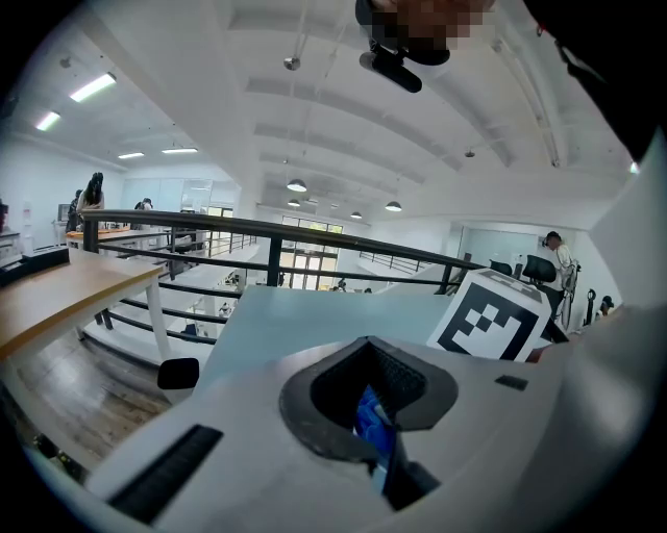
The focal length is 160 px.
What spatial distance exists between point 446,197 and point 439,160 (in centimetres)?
103.2

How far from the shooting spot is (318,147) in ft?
12.390

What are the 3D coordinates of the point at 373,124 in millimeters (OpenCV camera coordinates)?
(935, -3051, 2709)

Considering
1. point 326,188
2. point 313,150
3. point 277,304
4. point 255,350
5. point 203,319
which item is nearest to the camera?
point 255,350

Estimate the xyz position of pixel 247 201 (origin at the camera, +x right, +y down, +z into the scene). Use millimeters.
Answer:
(-2884, -2237, 4981)

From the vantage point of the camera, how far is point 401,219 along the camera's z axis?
5.222 metres

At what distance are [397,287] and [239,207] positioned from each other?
16.558 ft

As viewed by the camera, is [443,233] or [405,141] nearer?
[405,141]

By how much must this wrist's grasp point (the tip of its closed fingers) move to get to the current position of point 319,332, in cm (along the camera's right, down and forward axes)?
(-3.5, 11.7, 27.3)

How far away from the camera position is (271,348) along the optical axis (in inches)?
11.46

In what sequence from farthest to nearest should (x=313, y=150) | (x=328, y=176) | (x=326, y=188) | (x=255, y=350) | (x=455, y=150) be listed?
1. (x=326, y=188)
2. (x=328, y=176)
3. (x=313, y=150)
4. (x=455, y=150)
5. (x=255, y=350)

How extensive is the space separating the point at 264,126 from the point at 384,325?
4.895m

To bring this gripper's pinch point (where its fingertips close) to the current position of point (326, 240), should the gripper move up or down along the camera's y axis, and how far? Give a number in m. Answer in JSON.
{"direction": "up", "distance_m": 0.187}

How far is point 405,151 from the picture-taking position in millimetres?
3325

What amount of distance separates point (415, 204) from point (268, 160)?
5080 mm

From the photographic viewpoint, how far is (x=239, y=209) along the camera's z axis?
15.022 feet

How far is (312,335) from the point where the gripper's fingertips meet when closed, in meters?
0.285

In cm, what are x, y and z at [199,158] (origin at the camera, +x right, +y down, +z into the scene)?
(-382.3, -313.2, 334.7)

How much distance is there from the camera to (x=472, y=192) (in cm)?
299.6

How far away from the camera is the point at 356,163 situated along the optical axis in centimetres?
433.8

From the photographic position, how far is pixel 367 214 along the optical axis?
21.768ft

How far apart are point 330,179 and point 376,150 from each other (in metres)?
2.228

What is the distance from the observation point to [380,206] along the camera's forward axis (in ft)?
20.192

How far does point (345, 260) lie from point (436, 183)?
4.275 m

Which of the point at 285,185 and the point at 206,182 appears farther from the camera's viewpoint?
the point at 285,185

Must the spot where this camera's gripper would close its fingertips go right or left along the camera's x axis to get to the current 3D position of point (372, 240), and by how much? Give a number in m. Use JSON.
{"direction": "right", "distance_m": 0.251}

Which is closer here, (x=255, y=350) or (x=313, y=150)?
(x=255, y=350)
